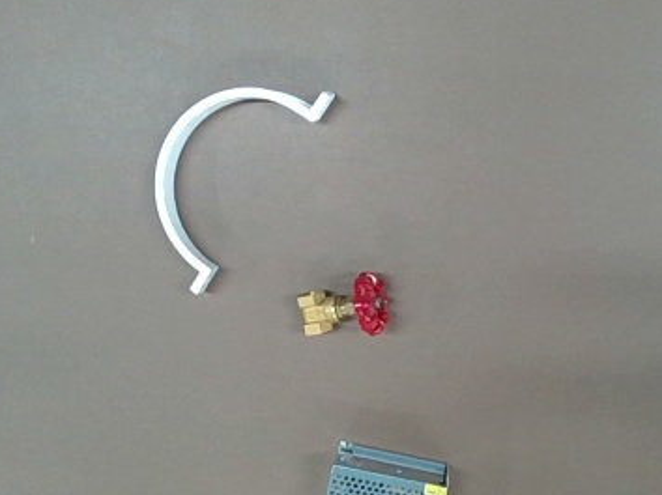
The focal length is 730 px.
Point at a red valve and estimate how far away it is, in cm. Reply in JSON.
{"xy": [371, 299], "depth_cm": 58.1}
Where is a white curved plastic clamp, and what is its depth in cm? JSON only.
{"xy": [245, 94], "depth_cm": 57.7}
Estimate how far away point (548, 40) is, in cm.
58.0
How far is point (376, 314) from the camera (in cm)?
58.4
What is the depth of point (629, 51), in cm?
57.9
